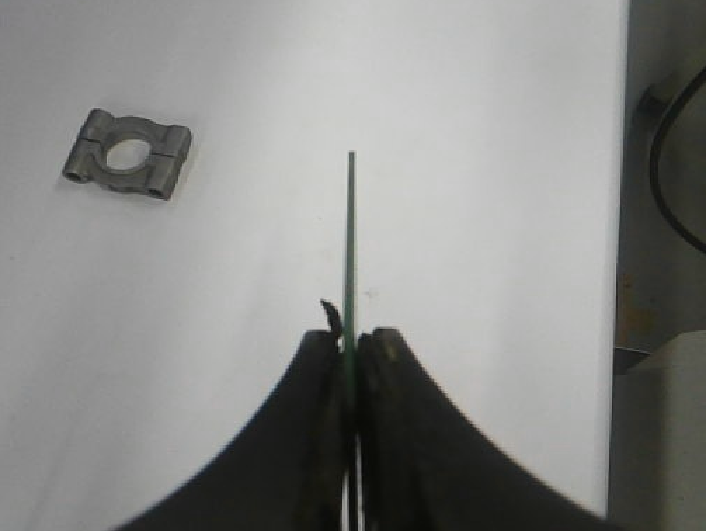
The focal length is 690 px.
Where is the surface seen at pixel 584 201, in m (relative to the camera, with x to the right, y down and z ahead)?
(0.117, -0.033, 0.351)

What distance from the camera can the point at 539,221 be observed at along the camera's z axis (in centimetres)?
34.7

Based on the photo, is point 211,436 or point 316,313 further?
point 316,313

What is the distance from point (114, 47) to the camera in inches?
14.85

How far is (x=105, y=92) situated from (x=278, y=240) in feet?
0.421

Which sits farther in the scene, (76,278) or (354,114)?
(354,114)

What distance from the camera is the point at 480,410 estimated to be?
12.21 inches

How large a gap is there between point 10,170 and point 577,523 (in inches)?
13.70

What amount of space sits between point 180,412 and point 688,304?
1080mm

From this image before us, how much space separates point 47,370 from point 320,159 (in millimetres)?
163

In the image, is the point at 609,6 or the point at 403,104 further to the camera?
the point at 609,6

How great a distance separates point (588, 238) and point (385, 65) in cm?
14.4

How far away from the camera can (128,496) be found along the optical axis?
292 mm

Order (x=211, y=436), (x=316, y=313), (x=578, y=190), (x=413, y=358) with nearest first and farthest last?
(x=413, y=358), (x=211, y=436), (x=316, y=313), (x=578, y=190)

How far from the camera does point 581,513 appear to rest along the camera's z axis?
2.54 inches

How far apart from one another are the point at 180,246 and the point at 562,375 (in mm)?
188

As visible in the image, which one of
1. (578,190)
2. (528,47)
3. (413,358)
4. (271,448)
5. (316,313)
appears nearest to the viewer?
(271,448)

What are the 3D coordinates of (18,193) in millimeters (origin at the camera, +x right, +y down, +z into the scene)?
(-165, -36, 341)

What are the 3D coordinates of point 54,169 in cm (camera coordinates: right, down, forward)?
(-15.1, -4.9, 34.7)

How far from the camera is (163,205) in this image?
0.342 metres

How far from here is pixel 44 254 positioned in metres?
0.329

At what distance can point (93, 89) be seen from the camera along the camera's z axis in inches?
14.42

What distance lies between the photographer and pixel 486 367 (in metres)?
0.317
